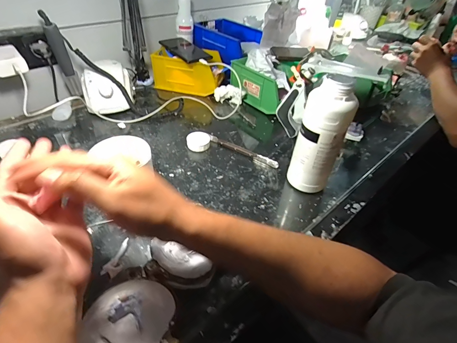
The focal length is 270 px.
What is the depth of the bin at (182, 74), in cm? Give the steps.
Edges: (152, 71), (224, 74)
True size across the line of sight ≈ 18.9 cm
Apparent size = sqrt((224 - 152)^2 + (74 - 71)^2) = 72 px
Distance = focal length * true size / apparent size = 270 * 18.9 / 72 = 70.9 cm
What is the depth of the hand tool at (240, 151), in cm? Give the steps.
Edges: (210, 138), (278, 166)
True size across the line of sight ≈ 14.7 cm
Apparent size = sqrt((278 - 210)^2 + (166 - 138)^2) = 74 px
Distance = focal length * true size / apparent size = 270 * 14.7 / 74 = 53.6 cm
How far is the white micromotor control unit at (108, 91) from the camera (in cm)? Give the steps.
Edges: (106, 59), (106, 114)
True size across the line of sight ≈ 12.7 cm
Apparent size = 114 - 59 = 55 px
Distance = focal length * true size / apparent size = 270 * 12.7 / 55 = 62.3 cm
